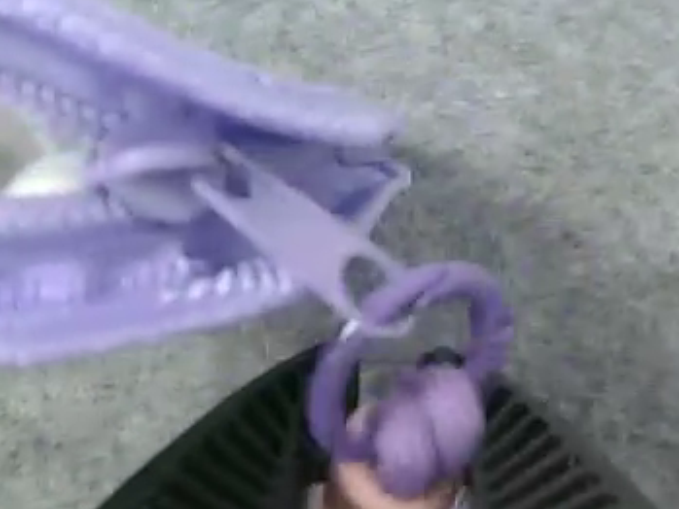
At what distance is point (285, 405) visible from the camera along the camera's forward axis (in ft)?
0.388

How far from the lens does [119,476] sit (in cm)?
22.9

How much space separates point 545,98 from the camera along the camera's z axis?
0.268 metres

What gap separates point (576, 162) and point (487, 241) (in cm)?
3.8

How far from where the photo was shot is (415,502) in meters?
0.117

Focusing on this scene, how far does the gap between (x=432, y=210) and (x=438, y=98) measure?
0.043m

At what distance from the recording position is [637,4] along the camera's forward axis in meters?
0.282

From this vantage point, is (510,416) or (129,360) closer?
(510,416)

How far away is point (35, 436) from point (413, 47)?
6.31 inches

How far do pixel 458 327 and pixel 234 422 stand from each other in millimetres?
130

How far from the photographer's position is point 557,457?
0.349 ft

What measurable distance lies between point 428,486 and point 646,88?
7.49 inches

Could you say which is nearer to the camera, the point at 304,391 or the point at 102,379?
the point at 304,391

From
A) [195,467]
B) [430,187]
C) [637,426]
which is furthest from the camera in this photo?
[430,187]

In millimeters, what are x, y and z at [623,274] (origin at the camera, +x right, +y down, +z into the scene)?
(78, 6, 234)

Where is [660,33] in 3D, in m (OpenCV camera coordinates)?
(0.104, -0.072, 0.274)

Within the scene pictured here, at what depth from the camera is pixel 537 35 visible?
28.1cm

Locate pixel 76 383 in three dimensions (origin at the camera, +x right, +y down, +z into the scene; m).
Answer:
(-0.069, 0.034, 0.244)

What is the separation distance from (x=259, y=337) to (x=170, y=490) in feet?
0.469

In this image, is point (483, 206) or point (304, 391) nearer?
point (304, 391)

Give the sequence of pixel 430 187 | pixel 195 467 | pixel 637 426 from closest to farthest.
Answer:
1. pixel 195 467
2. pixel 637 426
3. pixel 430 187

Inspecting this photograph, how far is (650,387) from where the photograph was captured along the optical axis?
0.218m

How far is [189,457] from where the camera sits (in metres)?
0.105
